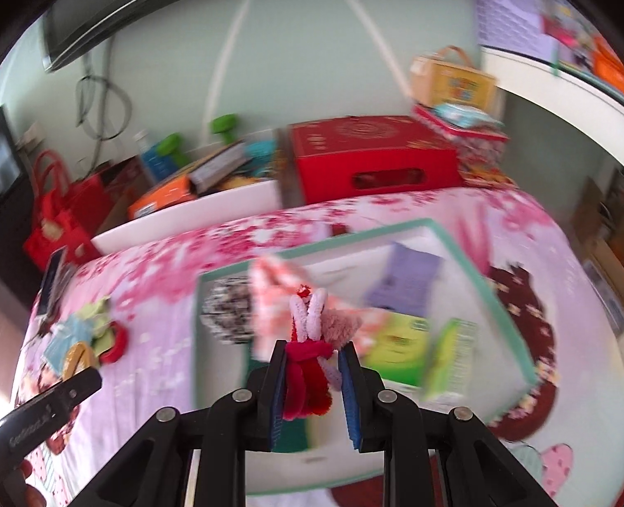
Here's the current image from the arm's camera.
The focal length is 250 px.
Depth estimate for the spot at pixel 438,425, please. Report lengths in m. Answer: 0.059 metres.
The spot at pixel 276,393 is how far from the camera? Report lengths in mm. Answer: 76 millimetres.
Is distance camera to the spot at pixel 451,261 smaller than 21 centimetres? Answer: No.
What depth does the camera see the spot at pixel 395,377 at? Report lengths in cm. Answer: 17.3 centimetres.
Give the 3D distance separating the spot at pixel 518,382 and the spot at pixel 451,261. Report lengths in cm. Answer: 15.7 centimetres.
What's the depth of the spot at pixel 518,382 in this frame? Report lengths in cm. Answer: 15.6 centimetres.
